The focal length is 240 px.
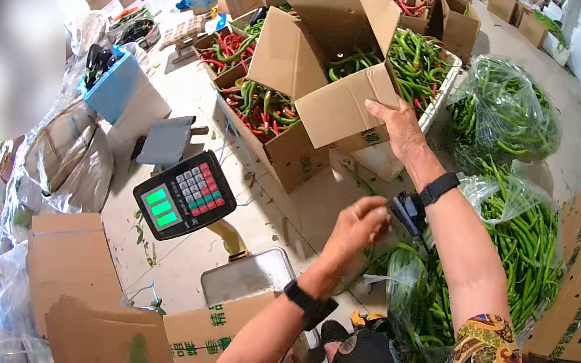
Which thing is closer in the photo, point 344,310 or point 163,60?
point 344,310

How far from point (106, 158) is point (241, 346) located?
1253 millimetres

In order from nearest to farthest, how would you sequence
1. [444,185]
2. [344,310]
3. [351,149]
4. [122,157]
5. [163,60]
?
[444,185] < [351,149] < [344,310] < [122,157] < [163,60]

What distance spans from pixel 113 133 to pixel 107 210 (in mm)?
417

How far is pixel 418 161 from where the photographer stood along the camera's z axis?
11.86 inches

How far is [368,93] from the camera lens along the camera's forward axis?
0.366m

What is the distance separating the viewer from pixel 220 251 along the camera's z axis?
31.38 inches

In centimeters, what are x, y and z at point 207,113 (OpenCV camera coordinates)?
(-41.4, -33.9, 108.7)

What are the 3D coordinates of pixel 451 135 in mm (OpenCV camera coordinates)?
(579, -168, 690)

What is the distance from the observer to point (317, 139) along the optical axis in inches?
16.89

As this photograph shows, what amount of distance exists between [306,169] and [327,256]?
0.470 meters

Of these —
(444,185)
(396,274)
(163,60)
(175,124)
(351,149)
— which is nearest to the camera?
(444,185)

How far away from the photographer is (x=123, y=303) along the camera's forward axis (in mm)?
741

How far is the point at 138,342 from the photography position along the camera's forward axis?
540 mm

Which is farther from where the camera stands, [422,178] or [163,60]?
[163,60]

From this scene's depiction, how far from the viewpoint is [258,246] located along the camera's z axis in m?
0.784

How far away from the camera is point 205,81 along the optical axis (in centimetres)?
124.8

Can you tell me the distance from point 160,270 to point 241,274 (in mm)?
423

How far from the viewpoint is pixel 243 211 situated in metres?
0.857

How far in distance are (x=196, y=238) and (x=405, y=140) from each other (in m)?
0.785

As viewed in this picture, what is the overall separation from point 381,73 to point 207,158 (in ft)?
1.284

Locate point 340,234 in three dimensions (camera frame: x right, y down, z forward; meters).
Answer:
(0.071, 0.075, 0.322)
